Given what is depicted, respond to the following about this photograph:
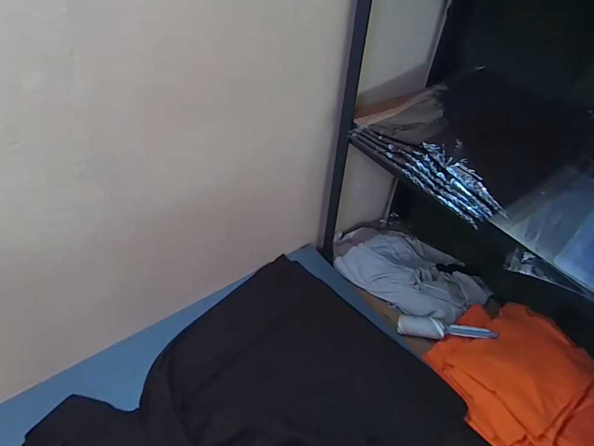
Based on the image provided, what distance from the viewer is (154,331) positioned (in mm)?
846

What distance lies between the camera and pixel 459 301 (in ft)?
3.16

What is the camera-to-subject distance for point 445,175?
1.735 feet

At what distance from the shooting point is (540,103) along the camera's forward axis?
62.5 cm

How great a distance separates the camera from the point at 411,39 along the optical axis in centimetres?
79.2

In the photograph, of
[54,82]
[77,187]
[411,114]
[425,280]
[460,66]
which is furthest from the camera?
[425,280]

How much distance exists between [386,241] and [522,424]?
530 millimetres

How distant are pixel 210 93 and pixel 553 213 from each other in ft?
1.85

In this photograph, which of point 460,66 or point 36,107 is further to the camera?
point 460,66

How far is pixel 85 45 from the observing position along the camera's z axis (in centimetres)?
44.2

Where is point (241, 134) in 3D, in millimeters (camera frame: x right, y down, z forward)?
(-103, -169, 689)

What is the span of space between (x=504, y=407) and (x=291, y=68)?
76.7 cm

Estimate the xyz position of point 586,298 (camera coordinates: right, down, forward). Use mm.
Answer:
(332, 85, 415)

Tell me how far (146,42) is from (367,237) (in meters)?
0.79

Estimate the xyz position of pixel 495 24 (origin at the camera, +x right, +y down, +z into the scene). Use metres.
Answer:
(0.392, -0.392, 0.682)

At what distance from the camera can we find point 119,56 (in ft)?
1.56

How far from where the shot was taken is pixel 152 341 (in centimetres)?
82.7

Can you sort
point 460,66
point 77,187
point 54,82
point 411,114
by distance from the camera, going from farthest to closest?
point 460,66 > point 411,114 > point 77,187 > point 54,82

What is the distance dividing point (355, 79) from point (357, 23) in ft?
0.32

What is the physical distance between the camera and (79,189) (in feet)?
1.79

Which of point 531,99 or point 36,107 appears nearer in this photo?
point 36,107

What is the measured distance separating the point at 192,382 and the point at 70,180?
0.45m

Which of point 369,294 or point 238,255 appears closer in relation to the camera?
point 238,255
